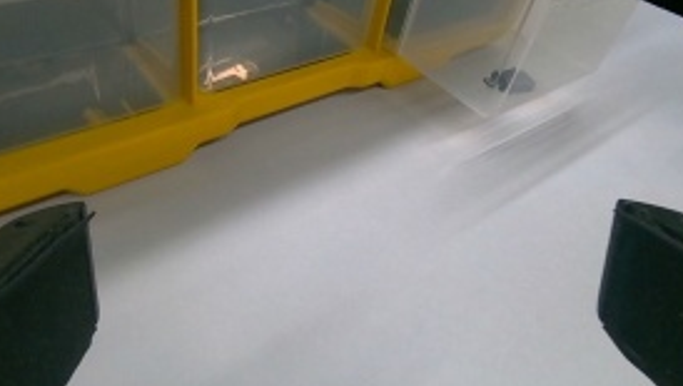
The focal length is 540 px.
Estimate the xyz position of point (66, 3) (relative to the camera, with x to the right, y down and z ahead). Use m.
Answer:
(-0.098, -0.067, 0.183)

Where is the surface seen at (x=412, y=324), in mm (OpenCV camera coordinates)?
(27, 51, 214)

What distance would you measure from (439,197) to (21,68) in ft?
0.630

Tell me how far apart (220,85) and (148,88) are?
3.9 cm

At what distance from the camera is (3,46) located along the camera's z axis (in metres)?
0.178

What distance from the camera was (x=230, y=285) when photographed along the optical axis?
0.210 metres

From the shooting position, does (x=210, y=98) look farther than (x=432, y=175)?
No

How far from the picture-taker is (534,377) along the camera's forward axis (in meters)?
0.208

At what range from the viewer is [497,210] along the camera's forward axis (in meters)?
0.273

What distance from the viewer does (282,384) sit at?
0.185 meters

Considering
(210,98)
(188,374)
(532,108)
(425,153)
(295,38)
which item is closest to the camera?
(188,374)

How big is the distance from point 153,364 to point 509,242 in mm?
166

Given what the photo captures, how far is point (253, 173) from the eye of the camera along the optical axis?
10.24 inches

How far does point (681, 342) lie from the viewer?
8.1cm

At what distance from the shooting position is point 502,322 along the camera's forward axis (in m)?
0.223

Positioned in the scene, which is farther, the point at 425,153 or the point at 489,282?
the point at 425,153

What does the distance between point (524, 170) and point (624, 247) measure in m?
0.220

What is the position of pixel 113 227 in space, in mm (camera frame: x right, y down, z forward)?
(-96, 15, 219)

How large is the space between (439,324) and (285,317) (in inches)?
2.40

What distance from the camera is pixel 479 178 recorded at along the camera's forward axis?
0.291 metres

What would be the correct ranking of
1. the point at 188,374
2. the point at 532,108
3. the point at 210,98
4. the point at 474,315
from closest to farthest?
the point at 188,374
the point at 474,315
the point at 210,98
the point at 532,108

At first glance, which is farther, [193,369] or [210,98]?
[210,98]

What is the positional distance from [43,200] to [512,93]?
228 millimetres
